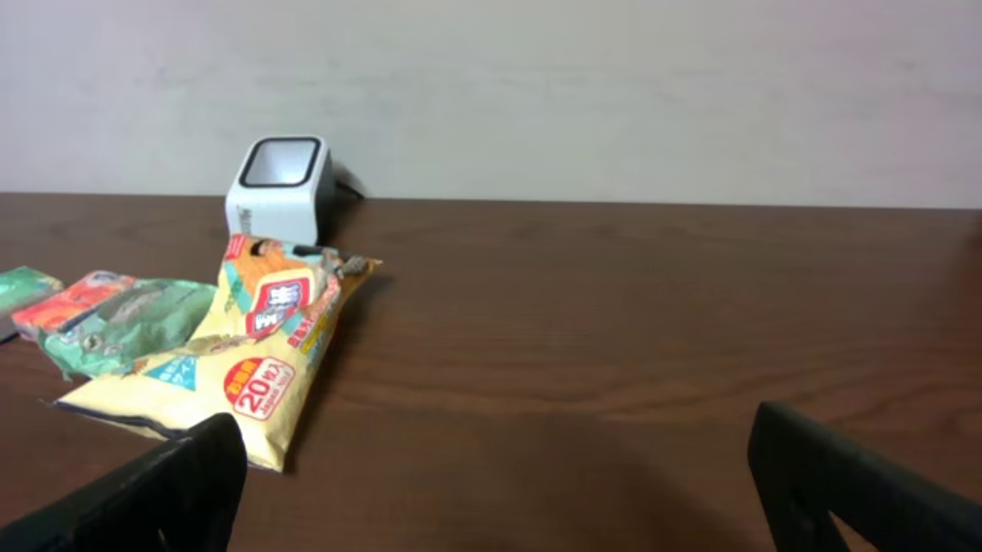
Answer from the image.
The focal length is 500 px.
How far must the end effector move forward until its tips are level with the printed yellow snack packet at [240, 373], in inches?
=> Looks like 6.5in.
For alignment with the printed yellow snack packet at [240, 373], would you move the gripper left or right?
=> Easy: left.
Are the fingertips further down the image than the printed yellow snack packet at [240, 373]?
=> Yes.
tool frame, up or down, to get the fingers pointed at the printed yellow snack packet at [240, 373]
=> You'd move down.
